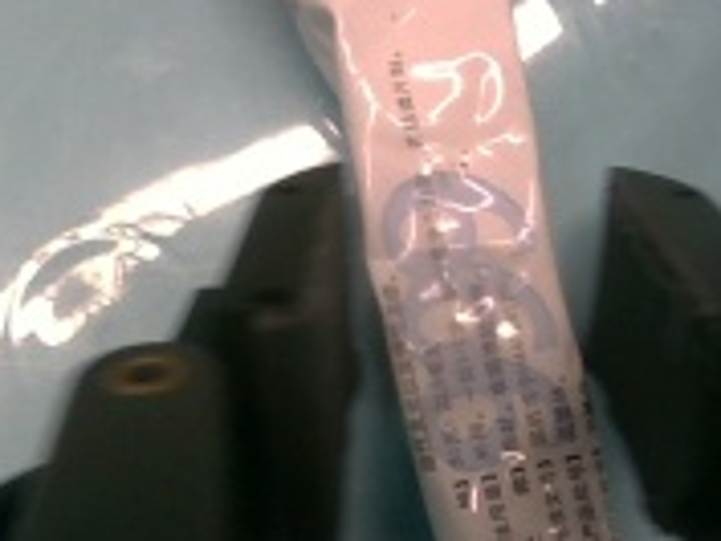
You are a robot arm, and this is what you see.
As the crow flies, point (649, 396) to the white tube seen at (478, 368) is 0.017 m.
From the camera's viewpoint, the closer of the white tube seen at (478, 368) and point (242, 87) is the white tube seen at (478, 368).
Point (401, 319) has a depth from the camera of 0.093 m.
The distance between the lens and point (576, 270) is 0.107 m.
